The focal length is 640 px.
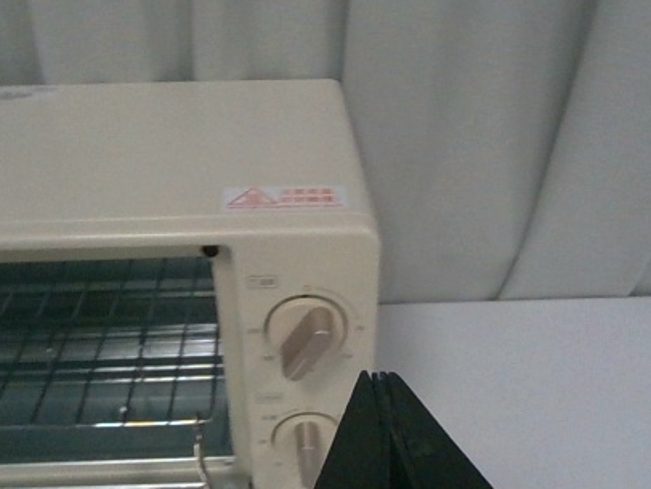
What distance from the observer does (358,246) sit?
269mm

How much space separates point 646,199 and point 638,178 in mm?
23

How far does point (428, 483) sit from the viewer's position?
0.242 feet

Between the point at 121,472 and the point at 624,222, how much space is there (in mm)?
400

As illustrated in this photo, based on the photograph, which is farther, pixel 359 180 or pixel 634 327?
pixel 634 327

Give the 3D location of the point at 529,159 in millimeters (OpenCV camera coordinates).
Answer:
(150, -63, 475)

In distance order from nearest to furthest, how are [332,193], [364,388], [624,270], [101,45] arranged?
[364,388] < [332,193] < [101,45] < [624,270]

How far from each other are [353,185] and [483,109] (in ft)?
0.629

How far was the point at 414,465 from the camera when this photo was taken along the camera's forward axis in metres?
0.077

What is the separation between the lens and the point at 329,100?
1.289ft

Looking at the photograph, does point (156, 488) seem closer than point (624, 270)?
Yes

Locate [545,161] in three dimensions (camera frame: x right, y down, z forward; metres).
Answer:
(0.163, -0.062, 0.477)

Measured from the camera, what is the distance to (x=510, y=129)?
45.9cm

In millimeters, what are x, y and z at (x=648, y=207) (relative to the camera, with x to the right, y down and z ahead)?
(244, -28, 488)

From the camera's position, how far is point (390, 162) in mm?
467

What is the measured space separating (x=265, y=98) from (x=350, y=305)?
0.554ft

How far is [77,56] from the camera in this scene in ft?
1.334

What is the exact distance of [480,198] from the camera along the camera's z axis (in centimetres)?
49.3

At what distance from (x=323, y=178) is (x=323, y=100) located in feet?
0.349

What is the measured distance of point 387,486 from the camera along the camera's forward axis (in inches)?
2.92

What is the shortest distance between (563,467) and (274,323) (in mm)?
250

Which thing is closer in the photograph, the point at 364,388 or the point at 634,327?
the point at 364,388

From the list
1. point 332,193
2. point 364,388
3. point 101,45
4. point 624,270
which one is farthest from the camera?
point 624,270
